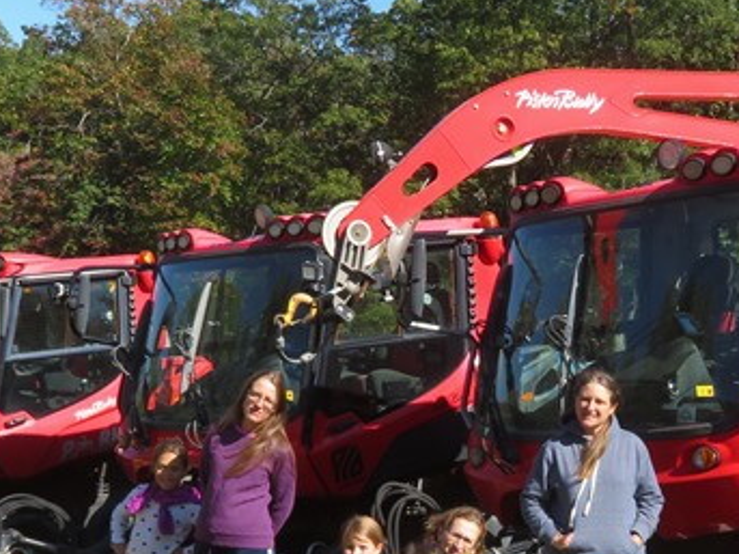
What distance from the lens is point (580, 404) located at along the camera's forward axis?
22.6ft

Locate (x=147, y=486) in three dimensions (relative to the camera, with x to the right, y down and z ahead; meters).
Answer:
(-1.06, 1.00, 7.98)

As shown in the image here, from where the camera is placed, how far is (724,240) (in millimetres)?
7594

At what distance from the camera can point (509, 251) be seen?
872 cm

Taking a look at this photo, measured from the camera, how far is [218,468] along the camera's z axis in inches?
293

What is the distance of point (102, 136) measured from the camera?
39014 mm

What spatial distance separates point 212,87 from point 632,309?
1225 inches

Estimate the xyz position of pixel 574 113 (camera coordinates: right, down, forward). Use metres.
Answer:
(1.14, -0.91, 9.17)

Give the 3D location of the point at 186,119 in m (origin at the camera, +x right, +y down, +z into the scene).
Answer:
(-3.85, -3.32, 35.57)

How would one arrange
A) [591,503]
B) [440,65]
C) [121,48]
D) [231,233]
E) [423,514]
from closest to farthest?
1. [591,503]
2. [423,514]
3. [440,65]
4. [231,233]
5. [121,48]

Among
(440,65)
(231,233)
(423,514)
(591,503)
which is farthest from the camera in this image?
(231,233)

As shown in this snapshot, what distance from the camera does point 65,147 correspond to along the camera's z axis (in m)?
38.8

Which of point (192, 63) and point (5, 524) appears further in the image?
point (192, 63)

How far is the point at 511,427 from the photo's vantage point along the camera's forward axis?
328 inches

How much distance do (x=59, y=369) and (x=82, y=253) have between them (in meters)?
24.9

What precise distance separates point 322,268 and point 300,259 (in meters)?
0.86

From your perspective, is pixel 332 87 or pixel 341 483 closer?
pixel 341 483

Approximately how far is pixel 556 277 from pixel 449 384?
3.05m

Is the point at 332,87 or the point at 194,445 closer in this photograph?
the point at 194,445

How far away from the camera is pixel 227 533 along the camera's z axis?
7357mm

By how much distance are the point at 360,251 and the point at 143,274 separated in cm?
476

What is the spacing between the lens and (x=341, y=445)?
10.6 m

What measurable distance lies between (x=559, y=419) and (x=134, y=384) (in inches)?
175
